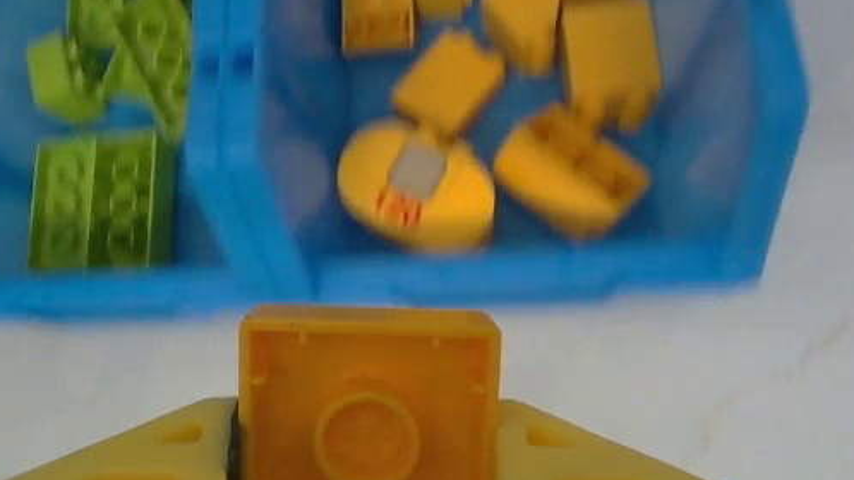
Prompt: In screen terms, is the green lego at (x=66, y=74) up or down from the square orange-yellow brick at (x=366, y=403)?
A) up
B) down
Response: A

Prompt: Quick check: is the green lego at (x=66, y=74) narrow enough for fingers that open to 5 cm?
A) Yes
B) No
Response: A

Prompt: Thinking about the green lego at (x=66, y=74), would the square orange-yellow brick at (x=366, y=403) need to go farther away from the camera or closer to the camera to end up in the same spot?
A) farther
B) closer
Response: A

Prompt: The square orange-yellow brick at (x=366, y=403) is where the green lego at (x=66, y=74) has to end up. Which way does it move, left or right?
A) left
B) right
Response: B

